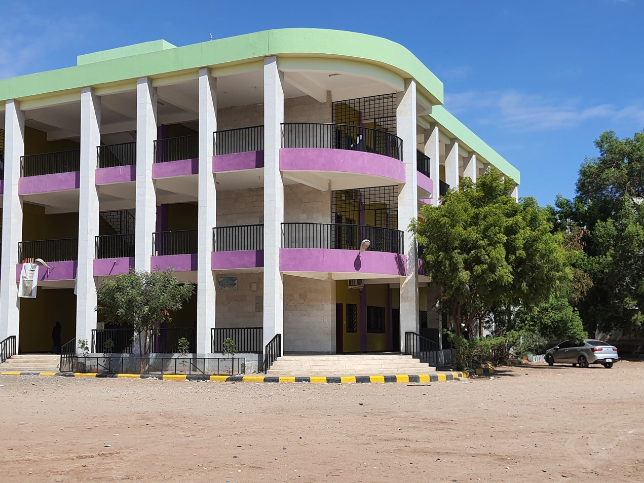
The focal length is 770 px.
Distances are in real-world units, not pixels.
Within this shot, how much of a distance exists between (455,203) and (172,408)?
45.1ft

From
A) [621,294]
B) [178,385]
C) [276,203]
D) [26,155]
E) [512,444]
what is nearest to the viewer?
[512,444]

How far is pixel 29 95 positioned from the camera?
31.8 metres

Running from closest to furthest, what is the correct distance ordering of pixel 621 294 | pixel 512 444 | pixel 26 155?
pixel 512 444, pixel 26 155, pixel 621 294

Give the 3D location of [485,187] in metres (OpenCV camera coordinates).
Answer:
(5.74, -1.90, 27.15)

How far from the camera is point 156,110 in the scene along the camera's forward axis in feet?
107

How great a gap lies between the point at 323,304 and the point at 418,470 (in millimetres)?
21476

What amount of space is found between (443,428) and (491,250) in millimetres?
13387

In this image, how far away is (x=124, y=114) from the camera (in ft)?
112

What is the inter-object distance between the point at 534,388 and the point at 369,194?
1331 cm

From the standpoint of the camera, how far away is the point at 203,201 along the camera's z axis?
28.1 metres

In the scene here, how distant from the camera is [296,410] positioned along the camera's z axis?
1530cm

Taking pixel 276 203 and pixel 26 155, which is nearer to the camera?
pixel 276 203

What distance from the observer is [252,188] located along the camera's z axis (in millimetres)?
31421

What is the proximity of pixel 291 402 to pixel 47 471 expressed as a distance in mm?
8580

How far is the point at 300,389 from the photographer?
823 inches

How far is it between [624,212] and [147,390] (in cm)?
2994

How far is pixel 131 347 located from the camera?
2887cm

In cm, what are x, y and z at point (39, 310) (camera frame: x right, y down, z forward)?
(-1301, 320, 3561)

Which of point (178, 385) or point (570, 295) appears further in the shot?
point (570, 295)

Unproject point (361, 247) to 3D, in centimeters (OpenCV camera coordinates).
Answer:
(140, 22, 2740)

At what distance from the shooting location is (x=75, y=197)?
33335 mm

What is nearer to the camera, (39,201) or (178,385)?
(178,385)
